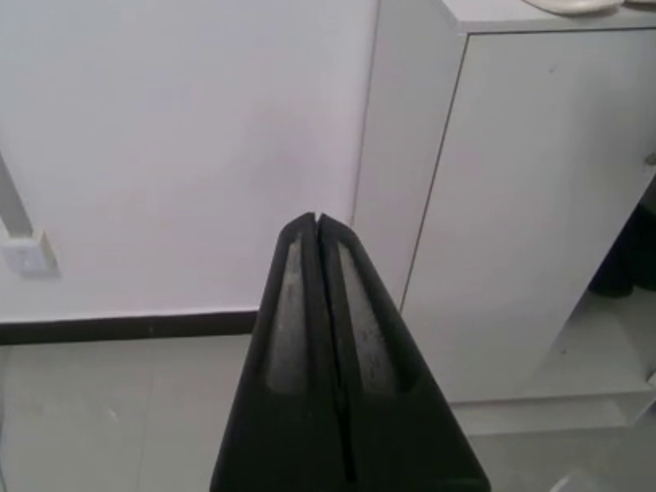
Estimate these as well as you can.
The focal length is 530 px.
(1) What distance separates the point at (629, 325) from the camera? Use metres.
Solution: It's 0.836 m away.
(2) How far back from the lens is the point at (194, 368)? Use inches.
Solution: The camera is 34.3 in from the point at (194, 368).
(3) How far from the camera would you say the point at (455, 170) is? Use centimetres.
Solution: That's 45.6 cm.
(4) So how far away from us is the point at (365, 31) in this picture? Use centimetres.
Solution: I'd estimate 60.7 cm.
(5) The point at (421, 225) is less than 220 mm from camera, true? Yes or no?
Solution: no
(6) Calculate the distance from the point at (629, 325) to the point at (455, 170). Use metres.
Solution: It comes to 0.546 m.
